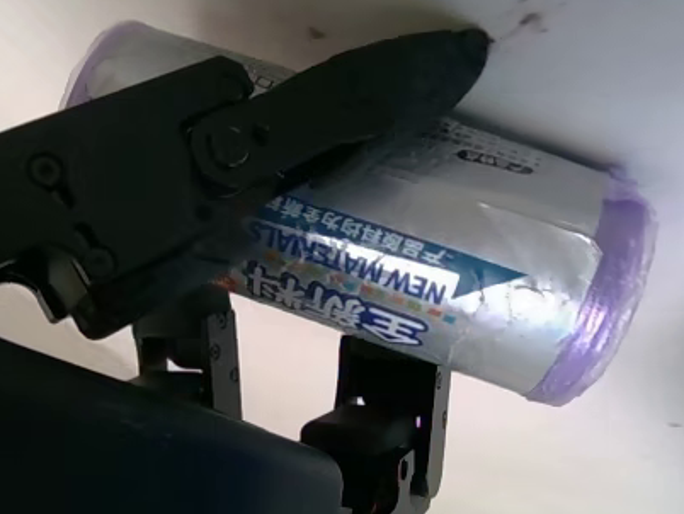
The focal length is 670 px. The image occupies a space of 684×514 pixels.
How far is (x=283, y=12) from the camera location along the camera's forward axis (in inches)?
6.15

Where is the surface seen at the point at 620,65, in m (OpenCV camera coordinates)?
(0.051, -0.035, 0.128)

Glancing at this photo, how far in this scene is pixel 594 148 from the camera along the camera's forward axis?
0.14m

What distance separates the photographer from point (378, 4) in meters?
0.14

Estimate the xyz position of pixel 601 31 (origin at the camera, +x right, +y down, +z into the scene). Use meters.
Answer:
(0.046, -0.040, 0.125)

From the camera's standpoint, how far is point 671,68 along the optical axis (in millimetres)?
124

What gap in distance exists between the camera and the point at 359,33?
15.0 centimetres

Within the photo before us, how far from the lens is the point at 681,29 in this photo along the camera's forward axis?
118 mm

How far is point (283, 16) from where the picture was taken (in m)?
0.16

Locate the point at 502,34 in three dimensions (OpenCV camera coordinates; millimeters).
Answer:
(31, -43, 134)

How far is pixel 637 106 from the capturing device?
132 mm

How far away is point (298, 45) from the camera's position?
0.16 m

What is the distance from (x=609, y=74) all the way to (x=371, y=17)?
0.05m
